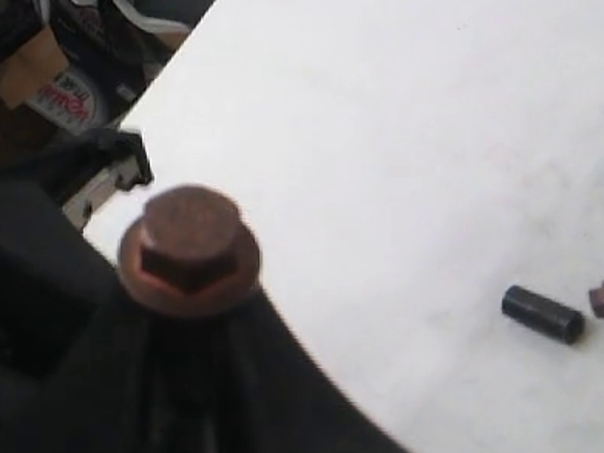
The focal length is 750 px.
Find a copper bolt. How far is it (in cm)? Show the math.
Position in the image: (190, 254)
Edge pixels: (125, 286), (246, 225)
Size in the image = √((246 - 125)² + (286 - 225)²) = 136 px
Physical size ≈ 1.9 cm
Depth = focal length · physical size / size in the image = 750 · 1.9 / 136 = 10.5 cm
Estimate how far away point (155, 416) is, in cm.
11.1
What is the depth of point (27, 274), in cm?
16.4
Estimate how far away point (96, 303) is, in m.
0.154
